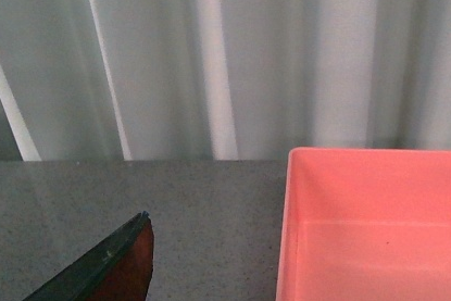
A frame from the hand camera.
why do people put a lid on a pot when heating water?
The lid keeps heat and steam in, so the water boils faster.
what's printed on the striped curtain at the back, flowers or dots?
Neither, the curtain is plain.
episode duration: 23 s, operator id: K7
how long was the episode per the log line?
The episode lasted 23 s.
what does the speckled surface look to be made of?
It looks like stone, possibly granite or an engineered stone countertop.
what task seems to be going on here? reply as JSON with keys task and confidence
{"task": "unclear, possibly placing something in or moving the bin", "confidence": "low"}
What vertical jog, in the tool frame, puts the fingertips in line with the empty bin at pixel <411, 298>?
29.9 centimeters down.
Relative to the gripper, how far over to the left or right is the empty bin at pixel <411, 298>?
11.5 centimeters right.
